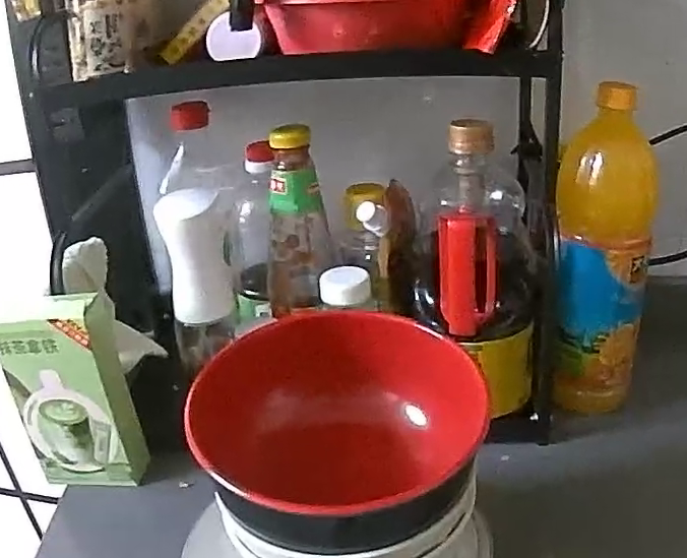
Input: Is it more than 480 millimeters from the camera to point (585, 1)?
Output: Yes.
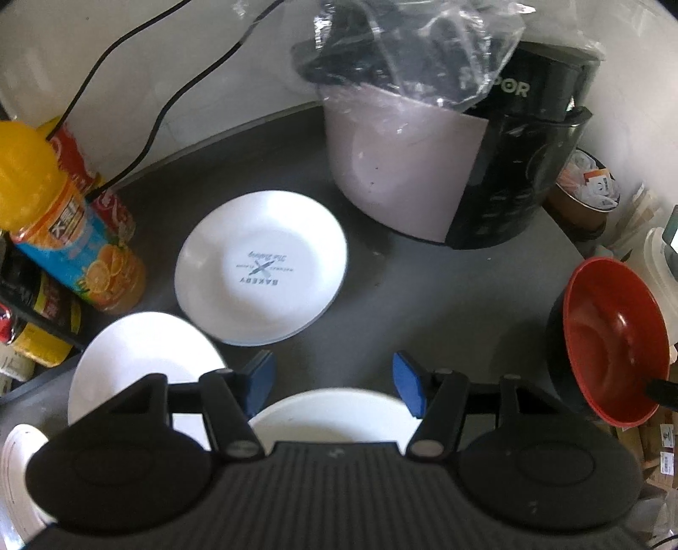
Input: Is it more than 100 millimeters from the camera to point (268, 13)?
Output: Yes.
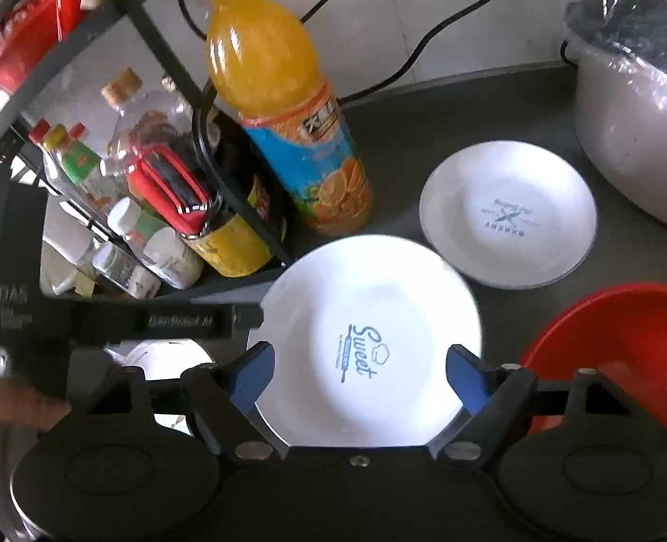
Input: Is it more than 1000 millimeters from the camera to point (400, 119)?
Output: No.
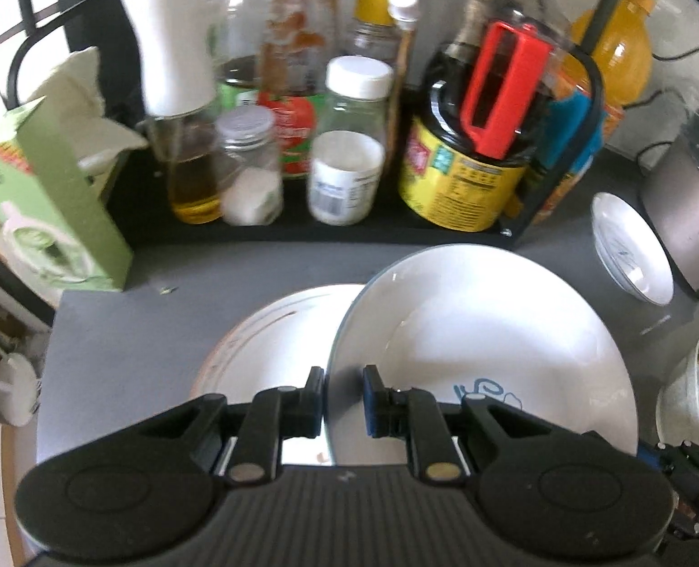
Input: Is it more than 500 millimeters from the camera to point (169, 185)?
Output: No.
